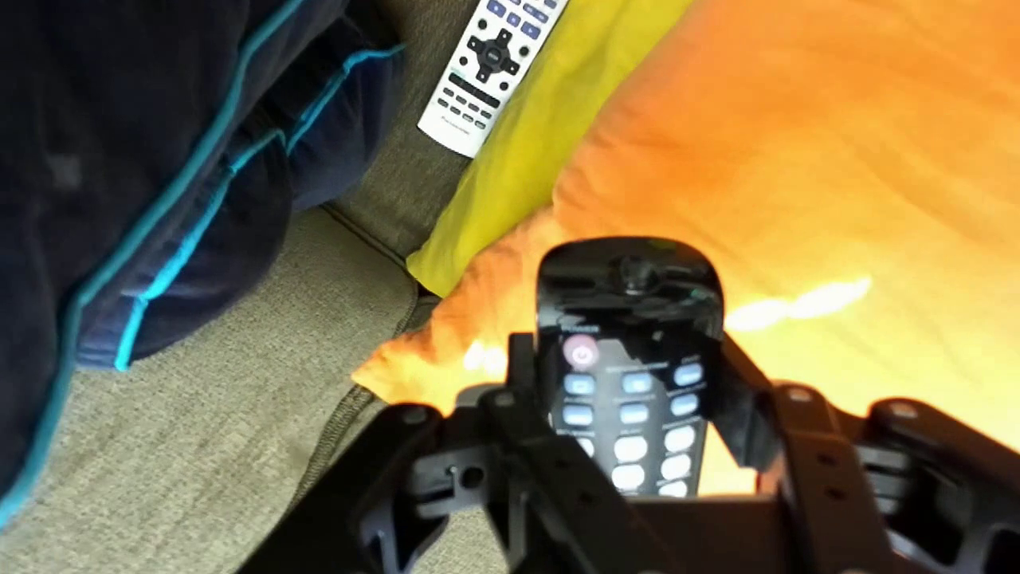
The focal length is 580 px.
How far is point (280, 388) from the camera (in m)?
0.394
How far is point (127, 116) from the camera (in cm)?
13.6
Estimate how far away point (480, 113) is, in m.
0.422
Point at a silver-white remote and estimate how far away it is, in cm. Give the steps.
Position in the image: (508, 30)
Edge pixels: (458, 44), (519, 81)
Apparent size = √((519 - 458)² + (81 - 44)²) = 71 px
Physical size ≈ 4.8 cm
Distance from the camera = focal length × physical size / apparent size = 580 × 4.8 / 71 = 39.2 cm
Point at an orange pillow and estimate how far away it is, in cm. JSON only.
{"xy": [802, 142], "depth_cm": 22.8}
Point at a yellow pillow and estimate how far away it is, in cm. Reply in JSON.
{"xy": [607, 33], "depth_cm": 36.0}
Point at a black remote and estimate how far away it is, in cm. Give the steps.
Position in the image: (628, 351)
Edge pixels: (536, 362), (716, 369)
Apparent size = √((716 - 536)² + (369 - 362)²) = 180 px
Physical size ≈ 4.6 cm
Distance from the camera = focal length × physical size / apparent size = 580 × 4.6 / 180 = 14.8 cm
